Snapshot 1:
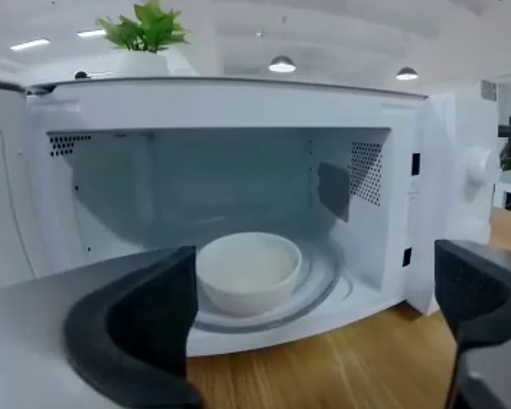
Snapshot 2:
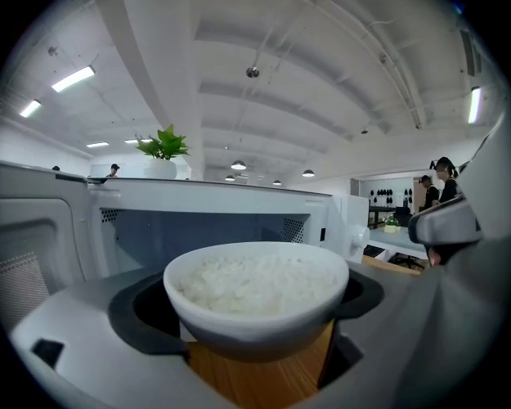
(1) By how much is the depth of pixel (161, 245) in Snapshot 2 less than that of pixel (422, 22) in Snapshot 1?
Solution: 7.8 ft
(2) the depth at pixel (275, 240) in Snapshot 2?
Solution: around 0.9 ft
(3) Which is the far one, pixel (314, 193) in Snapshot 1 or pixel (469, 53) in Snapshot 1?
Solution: pixel (469, 53) in Snapshot 1
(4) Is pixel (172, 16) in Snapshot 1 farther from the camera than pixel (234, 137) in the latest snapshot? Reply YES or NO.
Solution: NO
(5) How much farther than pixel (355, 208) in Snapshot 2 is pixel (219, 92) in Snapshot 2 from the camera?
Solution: around 7.1 ft
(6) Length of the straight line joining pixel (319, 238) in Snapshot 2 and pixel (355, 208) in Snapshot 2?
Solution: around 0.3 ft
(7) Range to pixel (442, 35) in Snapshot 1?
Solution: around 9.4 ft
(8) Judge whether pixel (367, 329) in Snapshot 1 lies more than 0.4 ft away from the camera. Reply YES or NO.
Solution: YES
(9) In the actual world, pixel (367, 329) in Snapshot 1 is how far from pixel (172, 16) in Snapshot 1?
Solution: around 1.3 ft
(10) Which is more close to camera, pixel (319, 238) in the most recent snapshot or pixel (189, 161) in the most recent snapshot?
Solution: pixel (319, 238) in the most recent snapshot
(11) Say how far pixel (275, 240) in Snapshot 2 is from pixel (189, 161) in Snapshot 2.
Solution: around 12.5 ft
